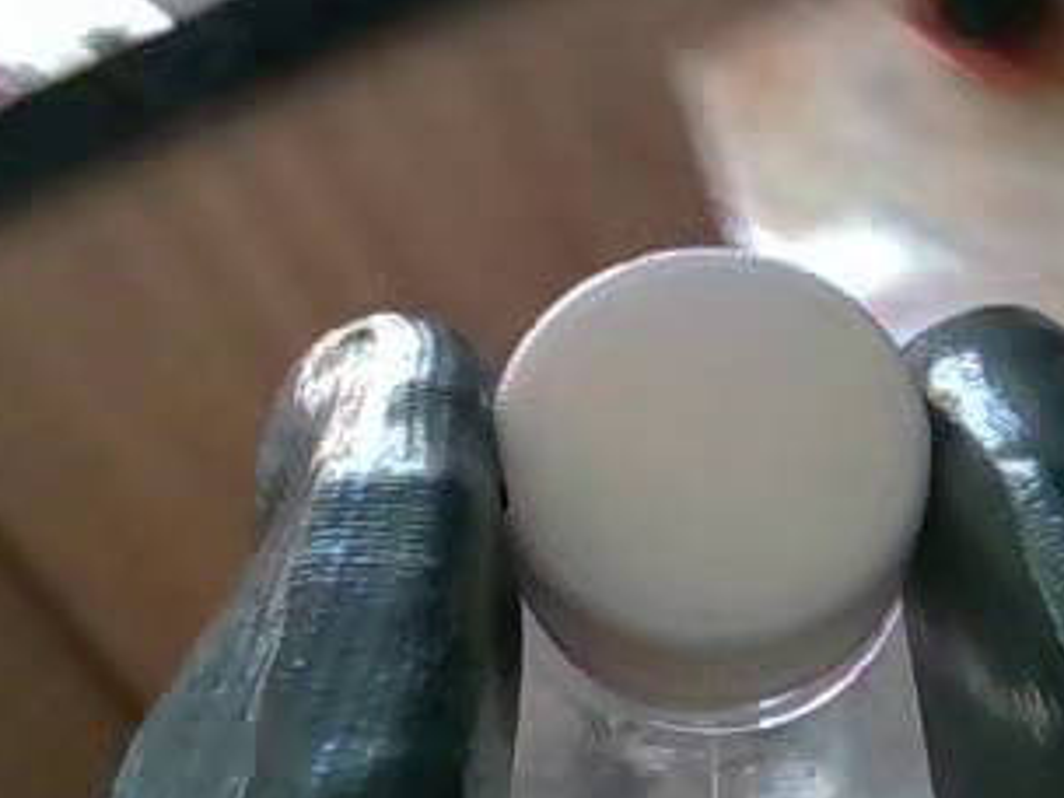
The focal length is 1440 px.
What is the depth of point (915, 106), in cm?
63.8
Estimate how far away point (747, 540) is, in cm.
8.7
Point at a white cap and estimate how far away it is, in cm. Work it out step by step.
Pixel: (712, 418)
Edges: (686, 249), (753, 699)
Span in pixels = √((753 − 686)² + (699 − 249)²) = 455 px
Physical span ≈ 3.0 cm
Depth = focal length × physical span ÷ span in pixels = 1440 × 3.0 ÷ 455 = 9.5 cm
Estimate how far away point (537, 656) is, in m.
0.11
